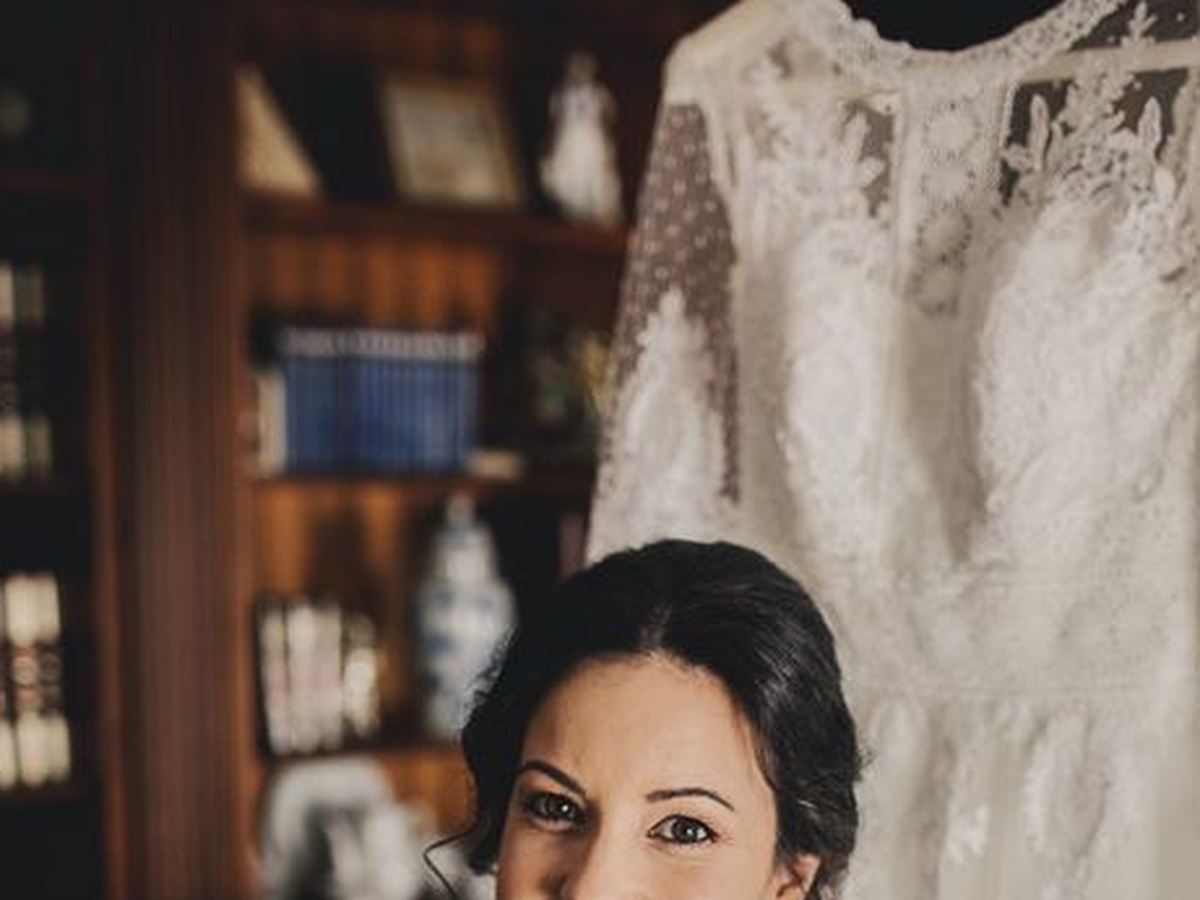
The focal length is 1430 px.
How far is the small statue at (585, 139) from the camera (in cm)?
293.6
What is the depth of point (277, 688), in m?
2.586
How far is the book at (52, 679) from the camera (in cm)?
238.5
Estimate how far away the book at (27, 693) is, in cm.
235.5
